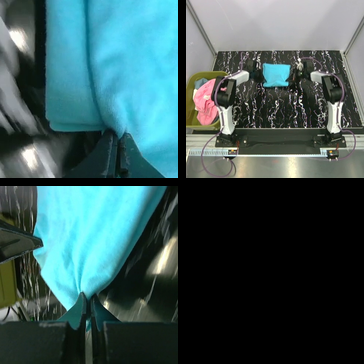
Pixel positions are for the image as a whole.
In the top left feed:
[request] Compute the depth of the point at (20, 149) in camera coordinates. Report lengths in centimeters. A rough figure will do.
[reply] 14 cm from the camera.
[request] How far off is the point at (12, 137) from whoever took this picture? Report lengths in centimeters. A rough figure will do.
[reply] I'd estimate 14 cm.
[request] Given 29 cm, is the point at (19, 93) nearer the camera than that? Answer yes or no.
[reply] Yes
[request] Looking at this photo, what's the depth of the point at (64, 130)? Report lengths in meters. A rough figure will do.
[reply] Depth: 0.14 m.
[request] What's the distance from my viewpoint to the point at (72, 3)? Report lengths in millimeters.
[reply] Approximately 120 mm.
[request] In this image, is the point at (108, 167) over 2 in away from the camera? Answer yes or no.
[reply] Yes
